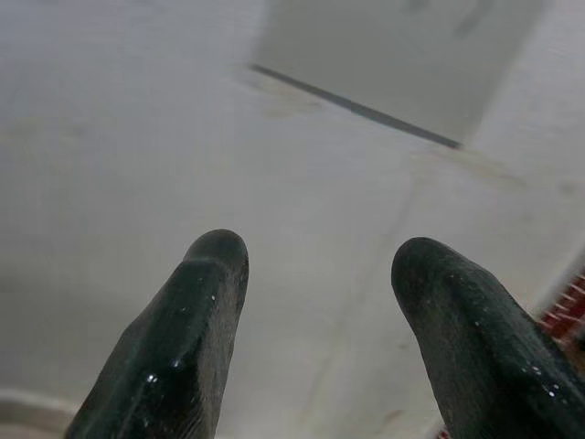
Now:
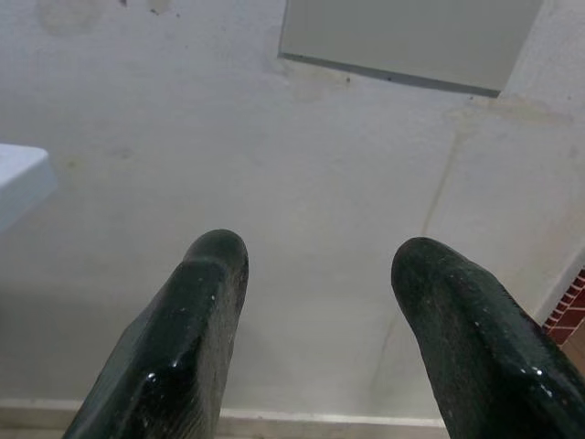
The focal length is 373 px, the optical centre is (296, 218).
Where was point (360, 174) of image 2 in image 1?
[317, 197]
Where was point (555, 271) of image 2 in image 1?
hidden
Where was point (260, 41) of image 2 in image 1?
[235, 50]
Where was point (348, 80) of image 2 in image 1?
[317, 104]
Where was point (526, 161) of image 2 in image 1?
[484, 218]
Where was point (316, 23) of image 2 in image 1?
[291, 43]
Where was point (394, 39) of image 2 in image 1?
[364, 73]
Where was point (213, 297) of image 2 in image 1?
on the gripper
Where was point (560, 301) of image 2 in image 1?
hidden
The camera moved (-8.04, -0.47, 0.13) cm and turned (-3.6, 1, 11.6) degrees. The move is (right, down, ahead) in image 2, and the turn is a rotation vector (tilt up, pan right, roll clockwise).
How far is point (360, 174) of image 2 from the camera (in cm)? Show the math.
Same point in image 1: (317, 197)
Lens distortion: small
Corrected for the turn = (317, 197) rotated by (3.6, -1, -11.6) degrees = (304, 170)
Shift in x = 304 - 360 = -56 px
Pixels from centre = 304 - 296 = 8 px
Depth = (focal length * move right - pixels from centre * move ahead) / shift = (373 * (-8.04) - 8 * 0.13) / (-56) = (-2998.92 - 1.04) / (-56) = -2999.96 / (-56) = 53.6 cm
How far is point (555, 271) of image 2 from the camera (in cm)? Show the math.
Same point in image 1: hidden, so can't triangulate
Depth by eye ~ 66.5 cm
